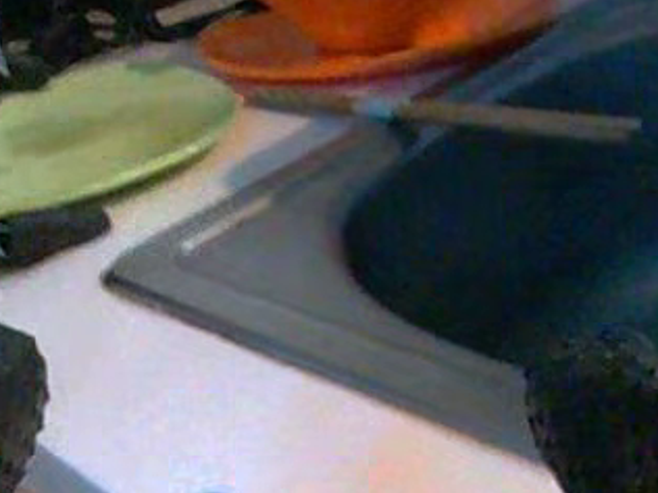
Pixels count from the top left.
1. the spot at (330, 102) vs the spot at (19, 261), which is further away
spot at (330, 102)
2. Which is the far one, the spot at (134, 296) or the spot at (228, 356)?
spot at (134, 296)
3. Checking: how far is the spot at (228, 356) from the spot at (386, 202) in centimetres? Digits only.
13.6
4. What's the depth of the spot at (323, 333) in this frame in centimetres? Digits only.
25.5
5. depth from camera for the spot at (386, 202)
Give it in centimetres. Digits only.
36.8
